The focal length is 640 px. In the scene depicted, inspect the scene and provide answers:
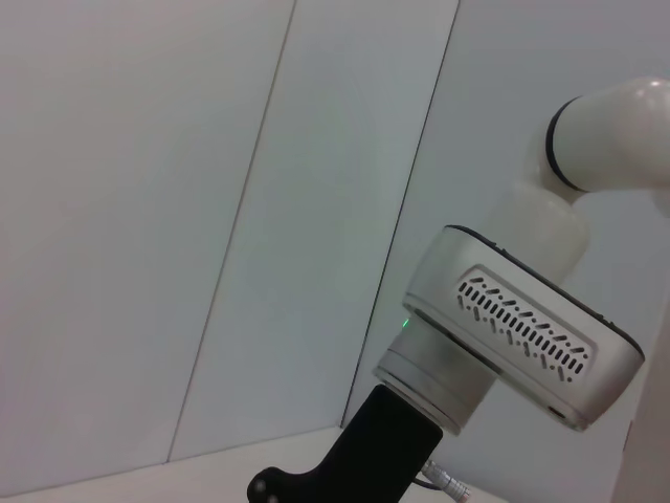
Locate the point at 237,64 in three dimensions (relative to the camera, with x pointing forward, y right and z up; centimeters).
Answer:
(61.0, -8.6, 18.1)

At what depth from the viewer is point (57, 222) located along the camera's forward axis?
0.48 m

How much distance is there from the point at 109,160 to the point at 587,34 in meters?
0.73

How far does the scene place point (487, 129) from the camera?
97.9cm

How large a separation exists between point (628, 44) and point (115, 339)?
0.79m

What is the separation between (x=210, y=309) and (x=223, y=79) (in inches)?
9.08

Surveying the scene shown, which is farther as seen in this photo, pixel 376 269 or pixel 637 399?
pixel 376 269

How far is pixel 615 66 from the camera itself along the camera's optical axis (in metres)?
0.90

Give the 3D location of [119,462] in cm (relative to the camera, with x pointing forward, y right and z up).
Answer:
(59.8, -19.3, -19.3)

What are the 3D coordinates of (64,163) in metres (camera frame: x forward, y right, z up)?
(0.472, -0.193, 0.066)

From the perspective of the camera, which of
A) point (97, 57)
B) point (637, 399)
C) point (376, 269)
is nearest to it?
point (97, 57)

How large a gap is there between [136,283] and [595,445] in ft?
2.10

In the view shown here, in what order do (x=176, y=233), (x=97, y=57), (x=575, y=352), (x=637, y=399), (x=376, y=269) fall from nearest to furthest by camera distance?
(x=575, y=352)
(x=97, y=57)
(x=176, y=233)
(x=637, y=399)
(x=376, y=269)

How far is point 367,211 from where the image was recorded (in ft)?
3.05

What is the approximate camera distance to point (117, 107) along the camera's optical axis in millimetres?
502

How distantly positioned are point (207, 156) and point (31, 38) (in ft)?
0.65

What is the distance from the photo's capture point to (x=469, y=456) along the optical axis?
0.92 metres

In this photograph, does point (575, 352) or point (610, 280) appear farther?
point (610, 280)

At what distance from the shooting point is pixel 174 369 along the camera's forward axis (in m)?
0.63

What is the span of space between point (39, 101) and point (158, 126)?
0.11 meters

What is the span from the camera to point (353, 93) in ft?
2.67

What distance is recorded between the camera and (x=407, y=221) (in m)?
1.02

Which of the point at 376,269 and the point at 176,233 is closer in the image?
the point at 176,233
